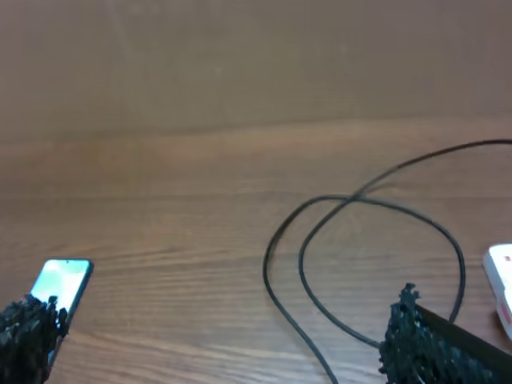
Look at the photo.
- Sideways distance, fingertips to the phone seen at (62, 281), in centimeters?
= left 21.8
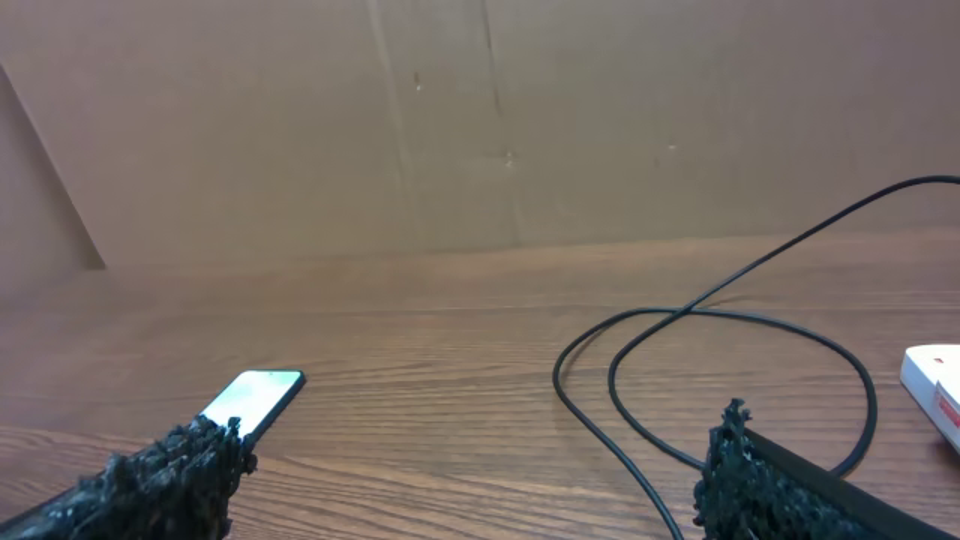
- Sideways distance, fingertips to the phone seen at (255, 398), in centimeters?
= left 20.0
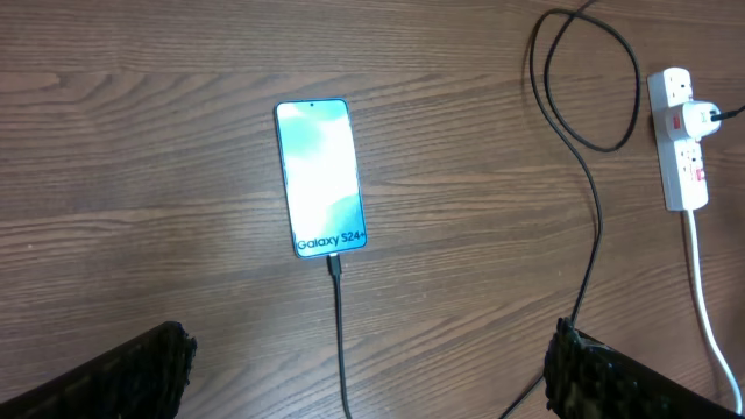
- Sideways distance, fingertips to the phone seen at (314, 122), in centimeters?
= left 5.9
